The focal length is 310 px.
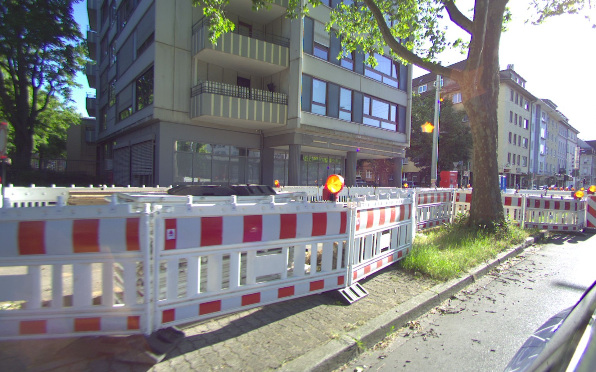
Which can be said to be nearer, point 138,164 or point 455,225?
point 455,225

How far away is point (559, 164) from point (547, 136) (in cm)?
1324

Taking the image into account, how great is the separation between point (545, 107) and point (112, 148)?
63319 mm

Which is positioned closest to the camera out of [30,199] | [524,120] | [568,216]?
[30,199]

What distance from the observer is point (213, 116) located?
1384 centimetres

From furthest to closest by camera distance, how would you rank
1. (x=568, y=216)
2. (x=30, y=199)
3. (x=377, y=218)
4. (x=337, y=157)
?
(x=337, y=157) > (x=568, y=216) > (x=30, y=199) > (x=377, y=218)

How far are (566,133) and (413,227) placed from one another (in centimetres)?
7980

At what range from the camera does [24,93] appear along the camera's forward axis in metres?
23.1

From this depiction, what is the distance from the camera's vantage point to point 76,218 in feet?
7.85

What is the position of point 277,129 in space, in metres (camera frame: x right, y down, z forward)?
(-0.82, -2.65, 15.89)

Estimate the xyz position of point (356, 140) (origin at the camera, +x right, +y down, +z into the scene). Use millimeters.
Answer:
(3632, -2326, 17875)

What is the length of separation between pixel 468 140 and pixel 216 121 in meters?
33.8

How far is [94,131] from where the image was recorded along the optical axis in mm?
26142

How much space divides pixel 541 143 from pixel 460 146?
21.9m

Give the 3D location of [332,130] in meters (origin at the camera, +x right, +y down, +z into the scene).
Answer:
(2.00, -2.65, 16.18)

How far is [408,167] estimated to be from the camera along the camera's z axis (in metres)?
51.9

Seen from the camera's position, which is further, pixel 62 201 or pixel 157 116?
pixel 157 116

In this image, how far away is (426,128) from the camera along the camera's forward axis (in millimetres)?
34636

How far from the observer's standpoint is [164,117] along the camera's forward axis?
1362 centimetres

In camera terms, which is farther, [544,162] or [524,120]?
[544,162]

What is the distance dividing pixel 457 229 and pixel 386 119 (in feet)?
44.7

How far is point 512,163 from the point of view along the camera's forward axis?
128 feet

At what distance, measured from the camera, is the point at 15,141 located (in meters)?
24.6
